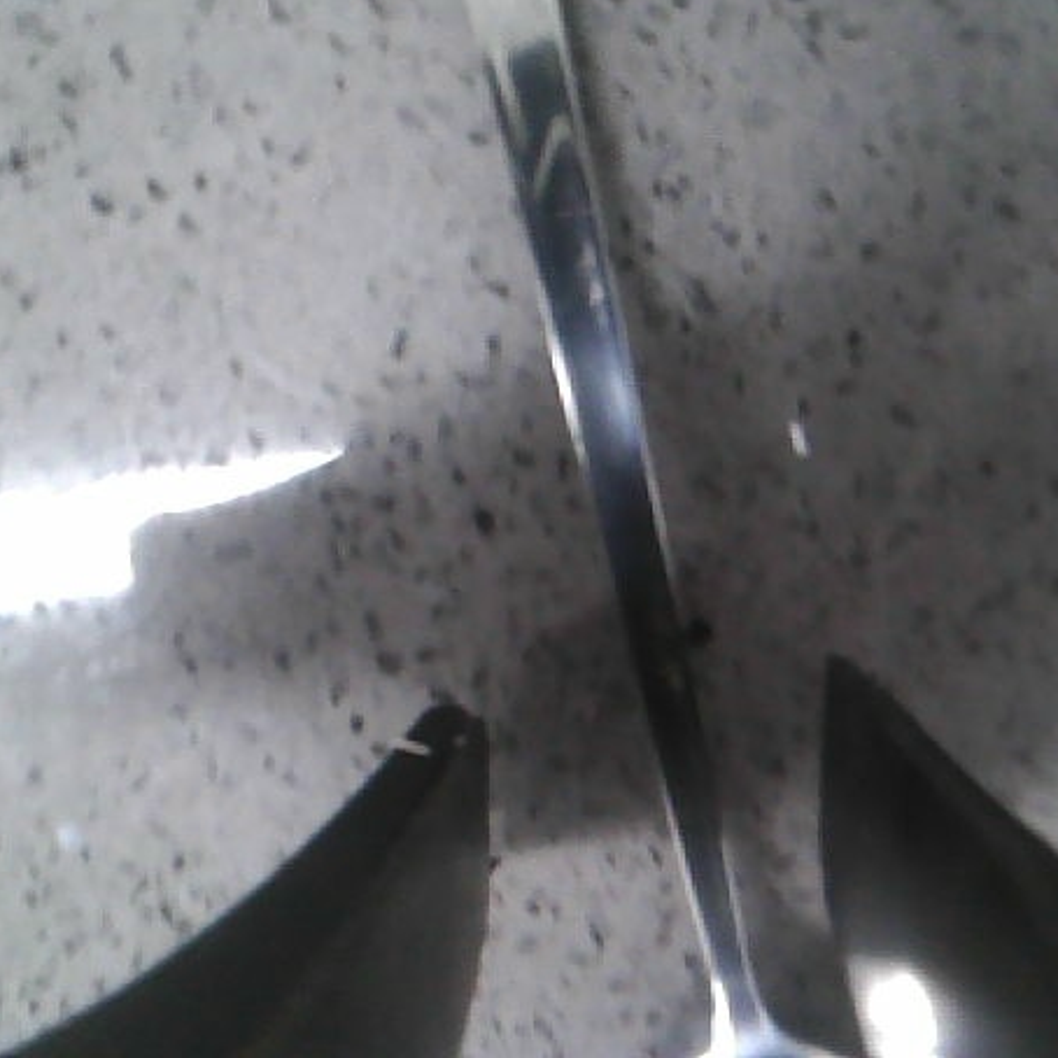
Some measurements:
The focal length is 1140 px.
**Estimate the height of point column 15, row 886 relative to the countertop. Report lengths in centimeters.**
0.0cm

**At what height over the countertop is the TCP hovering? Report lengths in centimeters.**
1.5cm

